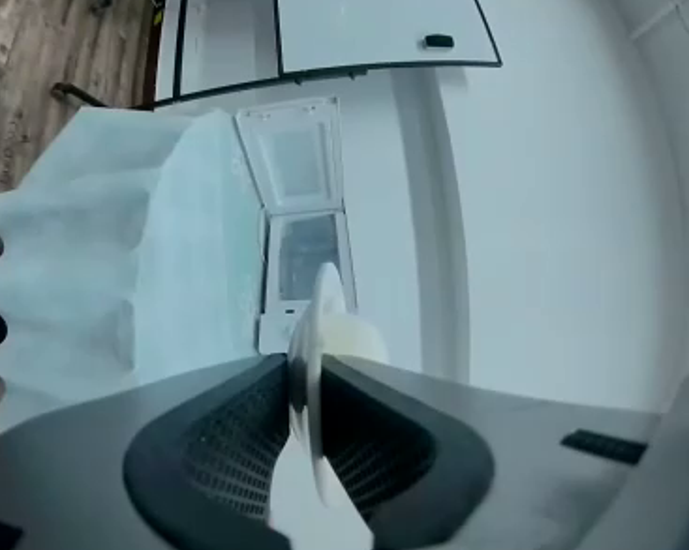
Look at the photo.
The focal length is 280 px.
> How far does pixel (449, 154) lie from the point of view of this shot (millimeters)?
The depth is 1105 mm.
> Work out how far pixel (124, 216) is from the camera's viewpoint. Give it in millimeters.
Depth: 261 mm.
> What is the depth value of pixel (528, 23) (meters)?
The depth is 1.019 m.
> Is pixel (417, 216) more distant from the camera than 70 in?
No.
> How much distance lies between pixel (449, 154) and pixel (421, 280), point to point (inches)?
Approximately 22.0 in.
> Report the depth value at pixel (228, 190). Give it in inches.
Estimated at 21.2 in.
